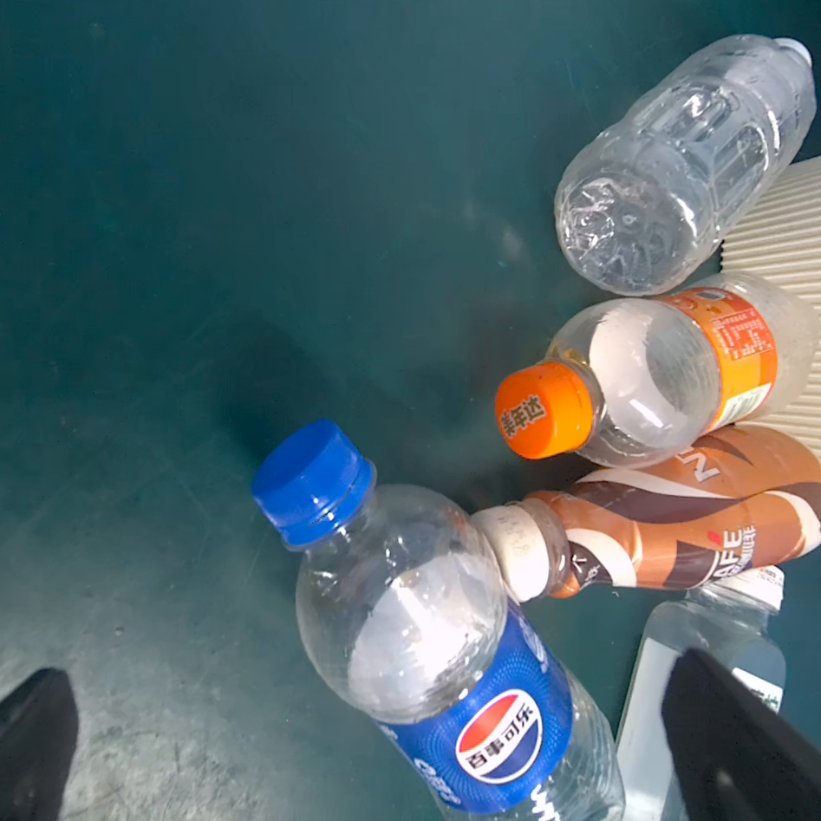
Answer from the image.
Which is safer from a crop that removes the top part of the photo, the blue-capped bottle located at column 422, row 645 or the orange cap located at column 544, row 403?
the blue-capped bottle
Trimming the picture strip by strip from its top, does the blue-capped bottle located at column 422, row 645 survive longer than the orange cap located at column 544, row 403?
yes
